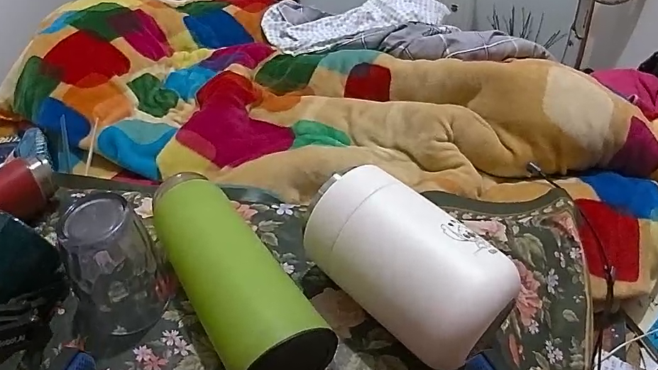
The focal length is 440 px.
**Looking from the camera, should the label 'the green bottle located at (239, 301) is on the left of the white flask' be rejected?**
No.

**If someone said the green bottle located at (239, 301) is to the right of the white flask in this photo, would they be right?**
No.

